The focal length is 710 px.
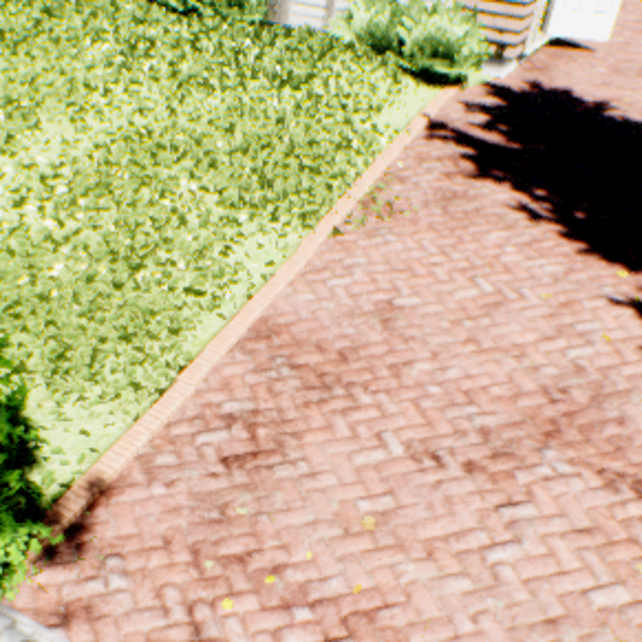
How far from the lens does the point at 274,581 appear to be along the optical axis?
4.74 m

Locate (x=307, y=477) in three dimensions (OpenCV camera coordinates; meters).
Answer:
(-0.11, 1.28, 5.55)

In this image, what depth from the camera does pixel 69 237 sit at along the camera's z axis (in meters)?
8.05

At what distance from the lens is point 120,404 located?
20.4ft

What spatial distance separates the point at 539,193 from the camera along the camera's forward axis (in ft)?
31.6

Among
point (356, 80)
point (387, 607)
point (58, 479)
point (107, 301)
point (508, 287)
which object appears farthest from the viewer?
point (356, 80)

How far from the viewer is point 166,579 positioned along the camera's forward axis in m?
4.70

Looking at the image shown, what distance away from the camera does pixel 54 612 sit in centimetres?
443

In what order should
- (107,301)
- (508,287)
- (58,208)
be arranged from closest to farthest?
(107,301), (508,287), (58,208)

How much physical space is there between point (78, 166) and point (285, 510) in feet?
20.0

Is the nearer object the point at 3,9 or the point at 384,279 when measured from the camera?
the point at 384,279

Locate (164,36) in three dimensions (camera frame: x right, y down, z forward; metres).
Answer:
(-2.54, -4.35, 12.23)

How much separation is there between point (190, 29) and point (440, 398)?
845 cm

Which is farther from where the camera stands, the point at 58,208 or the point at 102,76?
the point at 102,76

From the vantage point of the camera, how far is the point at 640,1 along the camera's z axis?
2064 cm

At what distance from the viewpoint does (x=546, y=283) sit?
798 cm

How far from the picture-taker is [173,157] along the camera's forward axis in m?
9.87

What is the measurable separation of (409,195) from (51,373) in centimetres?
506

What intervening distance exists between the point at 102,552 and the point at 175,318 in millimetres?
2920

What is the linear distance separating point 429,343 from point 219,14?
26.1 feet

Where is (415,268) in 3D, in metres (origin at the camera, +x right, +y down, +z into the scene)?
(1.01, -0.50, 8.10)

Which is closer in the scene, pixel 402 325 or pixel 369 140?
pixel 402 325

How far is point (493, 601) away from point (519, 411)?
2.03 metres
